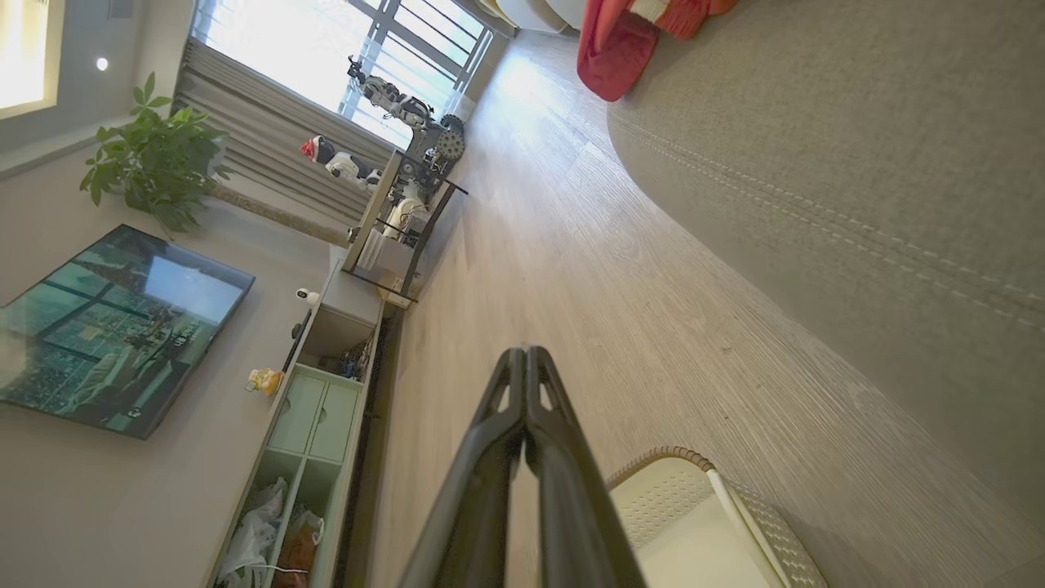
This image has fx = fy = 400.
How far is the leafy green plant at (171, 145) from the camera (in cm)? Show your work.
Physical size ≈ 88.4 cm
Opposite edges: (127, 204), (198, 110)
Size in the image = √((198 - 127)² + (204 - 110)²) = 118 px
Depth = focal length · physical size / size in the image = 400 · 88.4 / 118 = 299.7 cm
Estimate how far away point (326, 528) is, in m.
1.501
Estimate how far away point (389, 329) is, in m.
2.855
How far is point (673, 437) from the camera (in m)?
0.596
